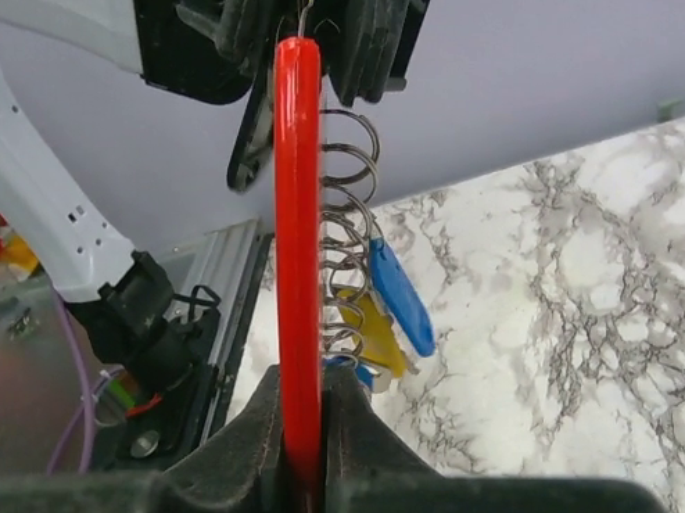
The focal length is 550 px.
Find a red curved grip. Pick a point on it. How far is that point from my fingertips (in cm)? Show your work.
Where the fingertips would meet: pixel (318, 377), depth ≈ 14.9 cm
Red curved grip: pixel (297, 58), depth ≈ 7.7 cm
Ahead = object depth - fingertip depth = 7.7 - 14.9 = -7.2 cm
Right of the fingertips ≈ 0.0 cm
Down from the fingertips ≈ -5.4 cm
Distance = √(ahead² + right² + down²) = √((-7.2)² + 0.0² + (-5.4)²) = 9.0 cm
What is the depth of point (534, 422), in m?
0.393
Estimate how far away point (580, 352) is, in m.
0.422
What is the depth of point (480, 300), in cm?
50.5
